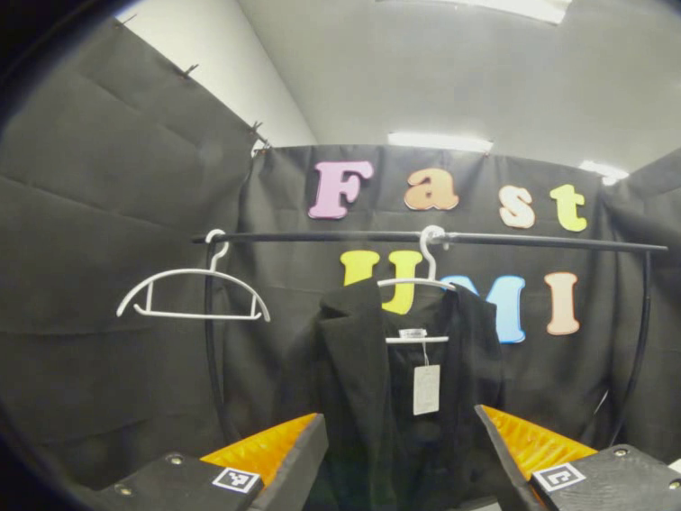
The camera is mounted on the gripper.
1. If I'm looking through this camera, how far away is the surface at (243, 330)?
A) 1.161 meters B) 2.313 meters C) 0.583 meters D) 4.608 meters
A
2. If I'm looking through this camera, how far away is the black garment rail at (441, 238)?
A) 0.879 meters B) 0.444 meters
B
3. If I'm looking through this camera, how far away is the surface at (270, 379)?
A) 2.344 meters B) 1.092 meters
B
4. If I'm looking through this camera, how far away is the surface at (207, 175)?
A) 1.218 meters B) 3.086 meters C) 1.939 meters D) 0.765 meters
A
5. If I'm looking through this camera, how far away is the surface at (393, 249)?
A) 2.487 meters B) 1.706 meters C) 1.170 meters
C
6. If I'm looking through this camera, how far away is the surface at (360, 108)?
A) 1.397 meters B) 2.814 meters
B
